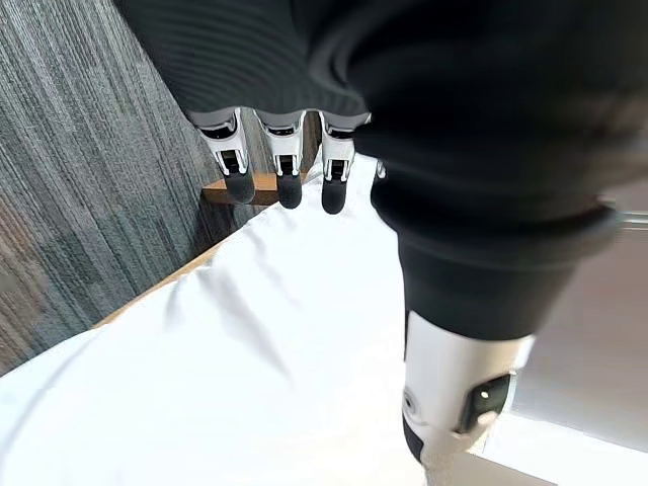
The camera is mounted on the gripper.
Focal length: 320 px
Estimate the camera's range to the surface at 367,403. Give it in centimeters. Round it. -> 25 cm.
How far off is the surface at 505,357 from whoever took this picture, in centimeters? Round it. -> 6 cm.
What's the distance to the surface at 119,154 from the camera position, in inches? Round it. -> 22 in.
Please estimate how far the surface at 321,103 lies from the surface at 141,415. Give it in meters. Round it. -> 0.24 m.
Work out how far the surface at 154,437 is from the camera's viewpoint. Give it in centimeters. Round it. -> 21 cm.
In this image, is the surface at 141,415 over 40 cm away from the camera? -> No.
